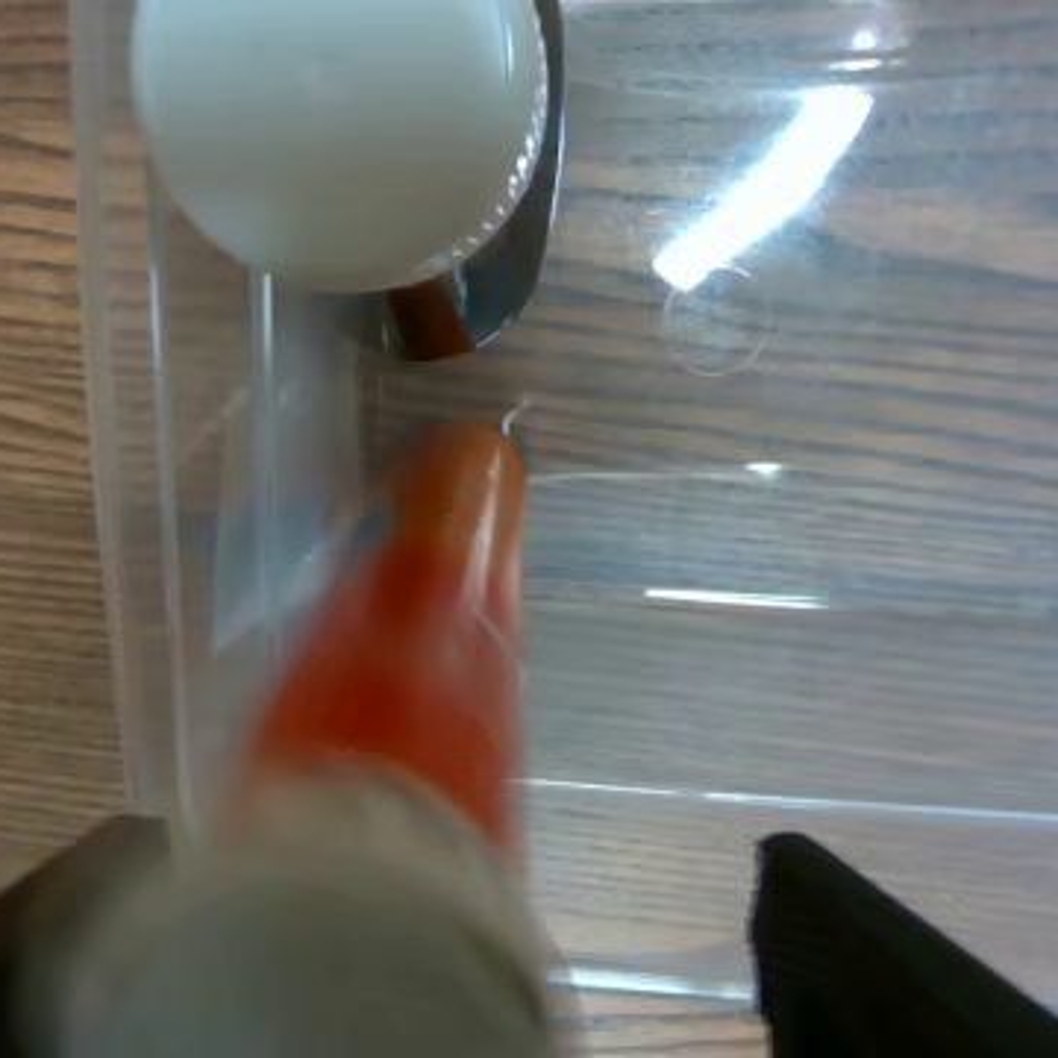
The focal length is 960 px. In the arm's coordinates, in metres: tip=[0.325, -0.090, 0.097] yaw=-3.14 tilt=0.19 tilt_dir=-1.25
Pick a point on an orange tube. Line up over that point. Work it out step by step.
Orange tube: at (398, 695)
Going straight down, the gripper lands at: (483, 559)
Offset right in the image ≈ -0.004 m
Offset up in the image ≈ 0.021 m (measured parallel to the ground, though from here the point appears below the landing spot)
Image right, in the arm's axes = (cos(yaw), sin(yaw)) = (cos(-3.14), sin(-3.14)) = (-1.000, -0.002)
Image up, in the arm's axes = (-sin(yaw), cos(yaw)) = (0.002, -1.000)
Move = offset right * image right + offset up * image up = -0.004 * (-1.000, -0.002) + 0.021 * (0.002, -1.000) = (0.004, -0.021) m
Goal = tip + move = (0.325, -0.090) + (0.004, -0.021) = (0.329, -0.111) m
Length of the move = sqrt(0.004^2 + (-0.021)^2) = 0.021 m
Lined up before the move (within 0.02 m)? 0.021 >= 0.02, so no
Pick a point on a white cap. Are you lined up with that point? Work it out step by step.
White cap: at (339, 113)
Going straight down, the gripper lands at: (483, 559)
Offset right in the image ≈ -0.007 m
Offset up in the image ≈ 0.068 m
Image right, in the arm's axes = (cos(yaw), sin(yaw)) = (cos(-3.14), sin(-3.14)) = (-1.000, -0.002)
Image up, in the arm's axes = (-sin(yaw), cos(yaw)) = (0.002, -1.000)
Move = offset right * image right + offset up * image up = -0.007 * (-1.000, -0.002) + 0.068 * (0.002, -1.000) = (0.007, -0.068) m
Goal = tip + move = (0.325, -0.090) + (0.007, -0.068) = (0.332, -0.158) m
Length of the move = sqrt(0.007^2 + (-0.068)^2) = 0.068 m
Lined up (within 0.02 m)? 0.068 >= 0.02, so no
